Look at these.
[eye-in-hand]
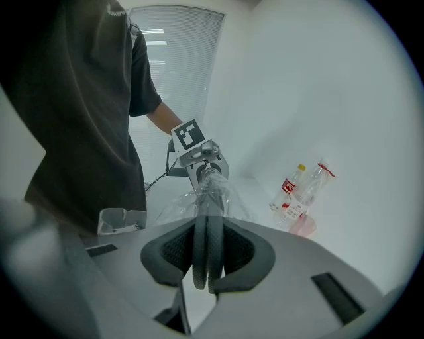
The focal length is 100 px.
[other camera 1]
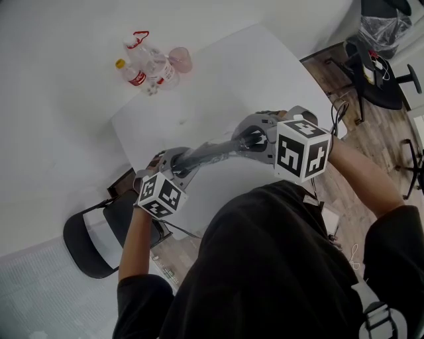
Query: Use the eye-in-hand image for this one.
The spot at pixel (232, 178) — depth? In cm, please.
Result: 60.2
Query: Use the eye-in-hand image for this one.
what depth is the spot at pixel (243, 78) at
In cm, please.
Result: 62.6
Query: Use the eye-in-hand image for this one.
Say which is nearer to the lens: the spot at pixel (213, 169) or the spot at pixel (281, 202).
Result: spot at pixel (213, 169)
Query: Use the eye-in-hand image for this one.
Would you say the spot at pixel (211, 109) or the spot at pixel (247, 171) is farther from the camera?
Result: spot at pixel (211, 109)
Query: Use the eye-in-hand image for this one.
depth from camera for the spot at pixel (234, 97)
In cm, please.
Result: 77.6
